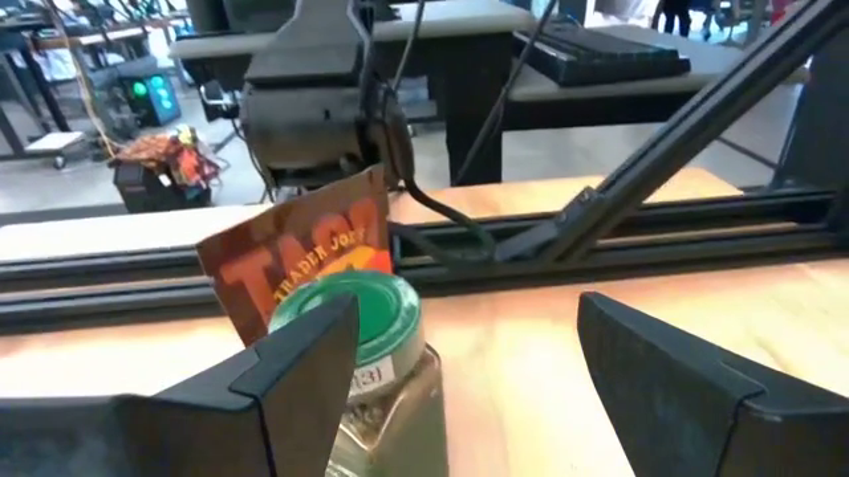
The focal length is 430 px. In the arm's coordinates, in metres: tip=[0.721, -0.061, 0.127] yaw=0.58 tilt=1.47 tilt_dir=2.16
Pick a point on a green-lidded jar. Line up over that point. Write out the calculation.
Green-lidded jar: pixel (385, 317)
Where the gripper would land: below the picture
Error right in the picture ≈ -0.023 m
Error up in the picture ≈ 0.009 m
Picture right, in the arm's axes = (cos(yaw), sin(yaw)) = (cos(0.58), sin(0.58)) = (0.836, 0.548)
Picture up, in the arm's axes = (-sin(yaw), cos(yaw)) = (-0.548, 0.836)
Move = error right × picture right + error up × picture up = -0.023 × (0.836, 0.548) + 0.009 × (-0.548, 0.836) = (-0.024, -0.005) m
Goal = tip + move = (0.721, -0.061) + (-0.024, -0.005) = (0.697, -0.066) m
Length of the move = √((-0.024)² + (-0.005)²) = 0.025 m
Lined up to begin with (within 0.02 m)? 0.025 ≥ 0.02, so no
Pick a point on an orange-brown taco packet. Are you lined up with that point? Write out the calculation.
Orange-brown taco packet: pixel (303, 256)
Where the gripper would land: below the picture
Error right in the picture ≈ -0.059 m
Error up in the picture ≈ 0.054 m
Picture right, in the arm's axes = (cos(yaw), sin(yaw)) = (cos(0.58), sin(0.58)) = (0.836, 0.548)
Picture up, in the arm's axes = (-sin(yaw), cos(yaw)) = (-0.548, 0.836)
Move = error right × picture right + error up × picture up = -0.059 × (0.836, 0.548) + 0.054 × (-0.548, 0.836) = (-0.079, 0.013) m
Goal = tip + move = (0.721, -0.061) + (-0.079, 0.013) = (0.642, -0.048) m
Length of the move = √((-0.079)² + 0.013²) = 0.080 m
Lined up (within 0.02 m)? 0.080 ≥ 0.02, so no
